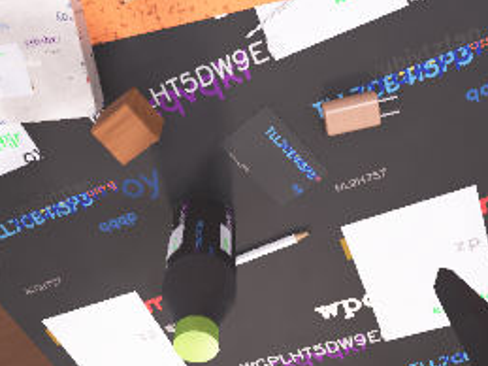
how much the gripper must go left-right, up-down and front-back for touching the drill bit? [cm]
right: 4.3 cm; up: 1.5 cm; forward: 27.3 cm
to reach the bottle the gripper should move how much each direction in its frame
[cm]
left: 0.8 cm; down: 14.7 cm; forward: 17.5 cm
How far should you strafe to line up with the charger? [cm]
right: 10.8 cm
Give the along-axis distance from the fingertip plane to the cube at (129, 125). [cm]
24.2 cm
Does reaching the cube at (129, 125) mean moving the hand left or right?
left
